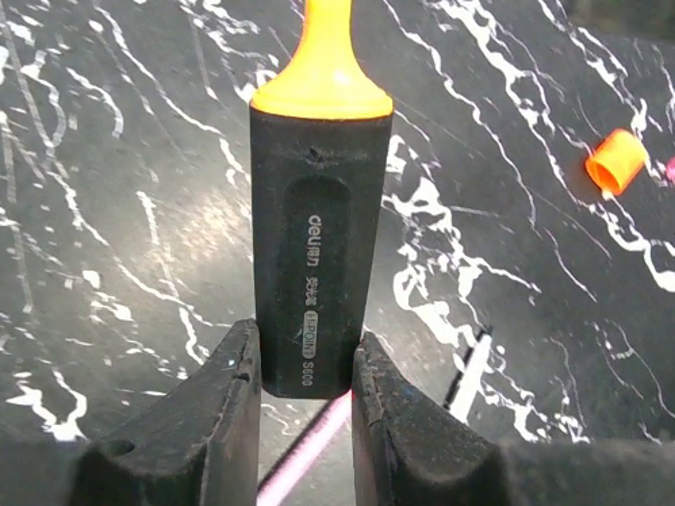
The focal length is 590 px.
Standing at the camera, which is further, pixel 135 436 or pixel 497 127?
pixel 497 127

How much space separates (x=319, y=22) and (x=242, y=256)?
206 millimetres

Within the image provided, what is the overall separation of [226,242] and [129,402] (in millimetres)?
91

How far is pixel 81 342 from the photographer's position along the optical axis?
0.892 ft

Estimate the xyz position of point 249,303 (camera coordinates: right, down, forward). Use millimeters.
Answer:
(-45, 26, 297)

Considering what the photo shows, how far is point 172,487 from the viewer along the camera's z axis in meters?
0.05

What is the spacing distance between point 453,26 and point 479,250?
5.31 inches

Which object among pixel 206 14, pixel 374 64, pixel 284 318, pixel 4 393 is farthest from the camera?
pixel 374 64

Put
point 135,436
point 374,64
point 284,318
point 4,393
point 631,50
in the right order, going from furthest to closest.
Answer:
point 631,50, point 374,64, point 4,393, point 284,318, point 135,436

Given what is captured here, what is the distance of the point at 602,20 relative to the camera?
0.15m

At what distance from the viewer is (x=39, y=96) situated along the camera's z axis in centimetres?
28.1

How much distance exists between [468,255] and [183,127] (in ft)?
0.56

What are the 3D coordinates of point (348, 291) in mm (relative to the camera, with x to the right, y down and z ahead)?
(2, 8, 127)

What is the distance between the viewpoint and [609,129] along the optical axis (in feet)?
1.23

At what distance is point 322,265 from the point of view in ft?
0.40

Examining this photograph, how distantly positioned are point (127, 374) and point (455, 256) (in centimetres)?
18.5

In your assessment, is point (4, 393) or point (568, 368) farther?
point (568, 368)

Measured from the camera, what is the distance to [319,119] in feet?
0.35

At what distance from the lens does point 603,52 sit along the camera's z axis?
383mm

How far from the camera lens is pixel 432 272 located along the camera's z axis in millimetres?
328

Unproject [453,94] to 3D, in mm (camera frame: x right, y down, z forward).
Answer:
(68, -93, 347)

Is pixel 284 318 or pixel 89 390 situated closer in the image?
pixel 284 318
